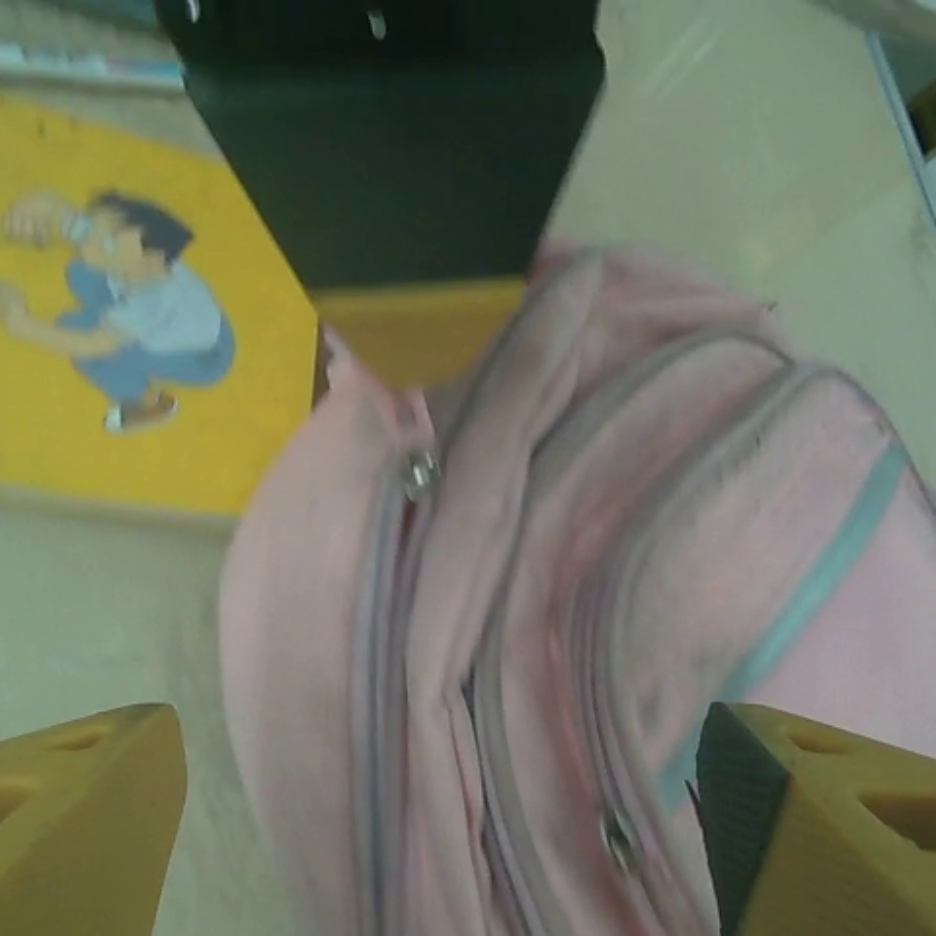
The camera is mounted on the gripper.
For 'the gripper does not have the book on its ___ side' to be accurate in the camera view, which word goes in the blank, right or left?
right
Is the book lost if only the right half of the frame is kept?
yes
